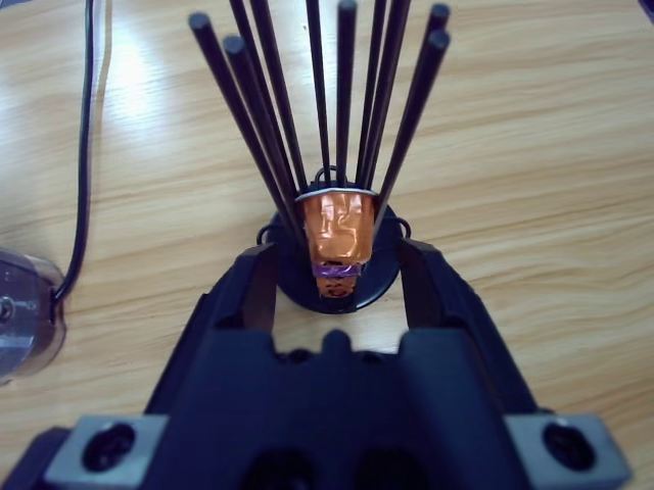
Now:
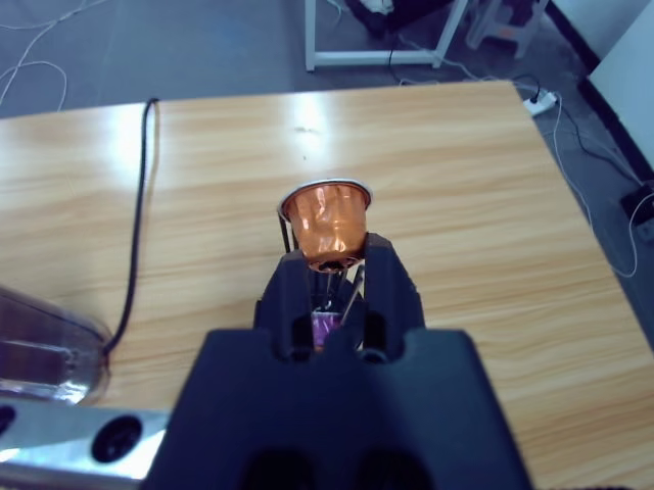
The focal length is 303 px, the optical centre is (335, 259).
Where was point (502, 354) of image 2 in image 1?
[598, 284]
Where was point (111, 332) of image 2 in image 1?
[63, 275]
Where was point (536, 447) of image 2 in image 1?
[642, 407]
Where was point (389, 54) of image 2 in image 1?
out of view
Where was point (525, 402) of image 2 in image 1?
[629, 349]
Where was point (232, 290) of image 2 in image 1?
[214, 214]
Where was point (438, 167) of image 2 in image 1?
[497, 30]
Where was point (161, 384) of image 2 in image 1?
[130, 339]
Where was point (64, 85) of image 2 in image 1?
hidden
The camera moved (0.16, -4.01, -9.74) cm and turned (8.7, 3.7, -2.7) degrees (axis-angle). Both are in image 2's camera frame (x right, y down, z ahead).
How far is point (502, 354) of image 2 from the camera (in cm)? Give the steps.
Match in image 1: (598, 284)
Lens distortion: small
With the camera's turn undone = (598, 284) rotated by (-8.7, -3.7, 2.7) degrees = (569, 340)
Shift in x = 569 - 502 = 67 px
Pixels from centre = 569 - 335 = 234 px
Depth = (focal length × move right - pixels from centre × move ahead) / shift = (303 × 0.16 - 234 × (-9.74)) / 67 = (48.48 - (-2279.16)) / 67 = 2327.64 / 67 = 34.7 cm
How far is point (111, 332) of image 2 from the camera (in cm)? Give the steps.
Match in image 1: (63, 275)
Lens distortion: small
With the camera's turn undone = (63, 275) rotated by (-8.7, -3.7, 2.7) degrees = (19, 310)
Shift in x = 19 - 111 = -92 px
Pixels from centre = 19 - 335 = -316 px
Depth = (focal length × move right - pixels from centre × move ahead) / shift = (303 × 0.16 - (-316) × (-9.74)) / (-92) = (48.48 - 3077.84) / (-92) = -3029.36 / (-92) = 32.9 cm
